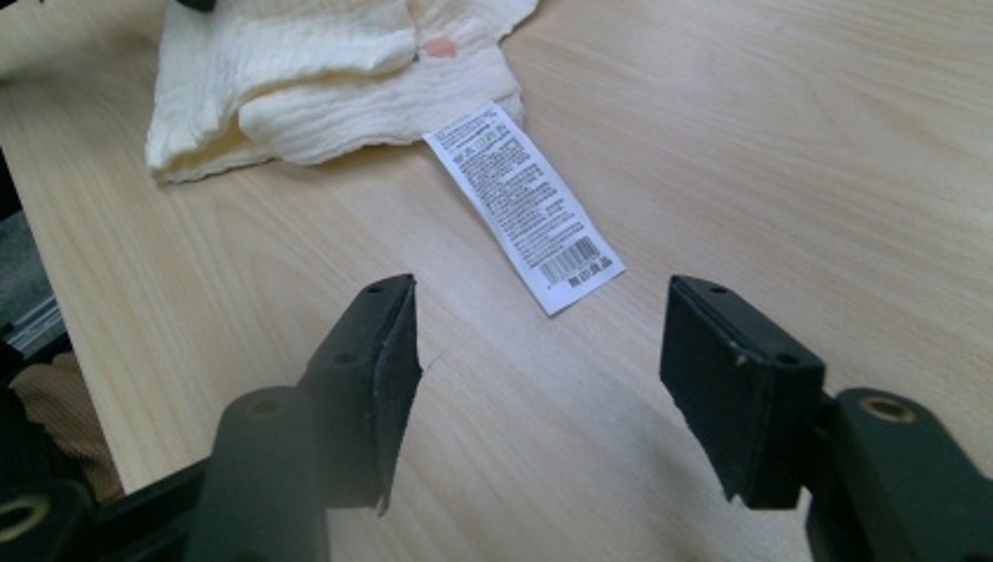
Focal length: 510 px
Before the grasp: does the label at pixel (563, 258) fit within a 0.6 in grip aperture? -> No.
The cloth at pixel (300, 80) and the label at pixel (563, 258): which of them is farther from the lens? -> The cloth sits farther back.
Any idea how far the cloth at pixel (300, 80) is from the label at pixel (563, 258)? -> 13 cm or so.
